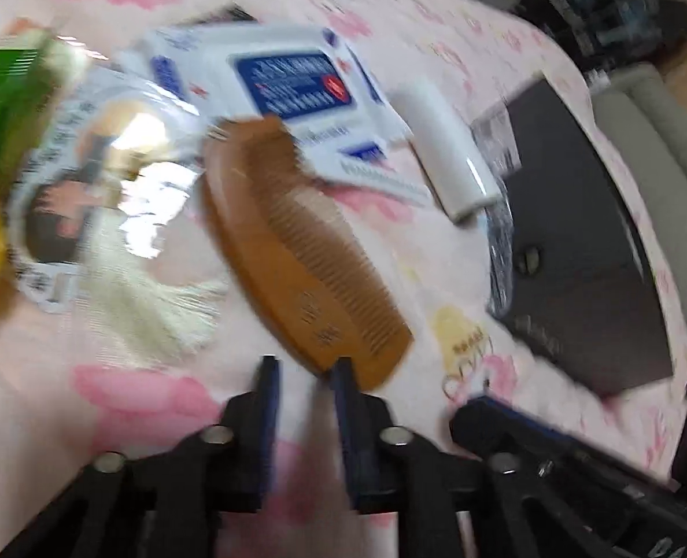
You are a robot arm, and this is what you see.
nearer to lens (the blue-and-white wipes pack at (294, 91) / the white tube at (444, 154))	the blue-and-white wipes pack
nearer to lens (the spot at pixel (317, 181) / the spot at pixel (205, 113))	the spot at pixel (205, 113)
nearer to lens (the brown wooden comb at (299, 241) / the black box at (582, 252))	the brown wooden comb
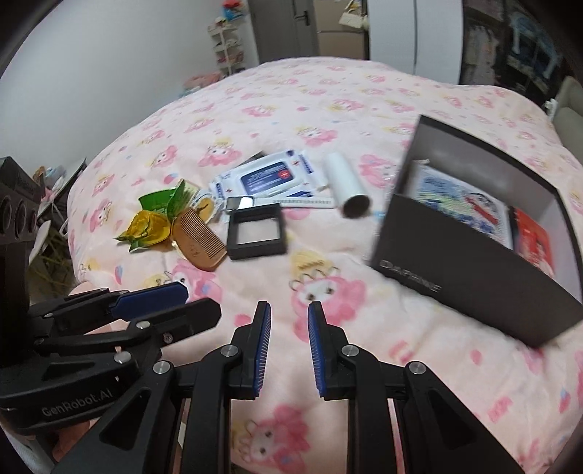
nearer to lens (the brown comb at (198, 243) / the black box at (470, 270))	the black box
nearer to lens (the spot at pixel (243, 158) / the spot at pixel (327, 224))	the spot at pixel (327, 224)
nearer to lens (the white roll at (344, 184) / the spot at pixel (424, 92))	the white roll at (344, 184)
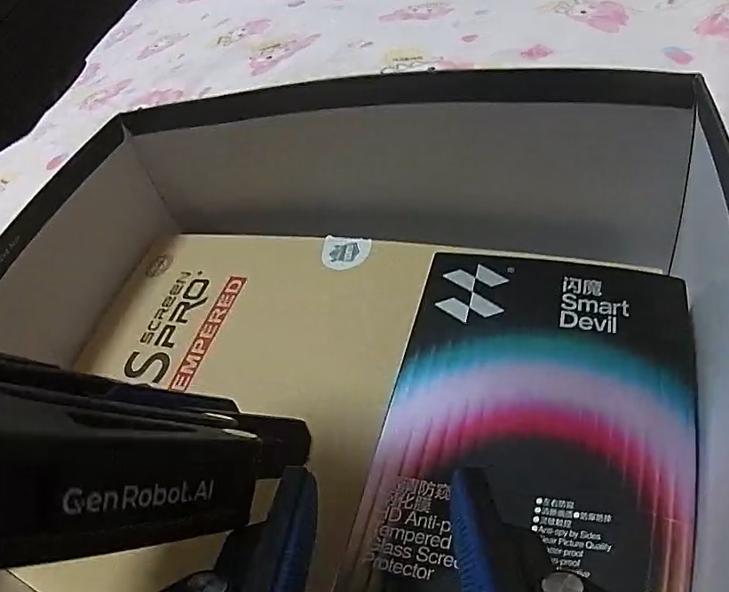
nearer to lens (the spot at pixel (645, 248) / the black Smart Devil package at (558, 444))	the black Smart Devil package at (558, 444)
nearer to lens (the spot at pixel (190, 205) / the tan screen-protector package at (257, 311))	the tan screen-protector package at (257, 311)
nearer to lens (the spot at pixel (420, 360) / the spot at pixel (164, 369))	the spot at pixel (420, 360)
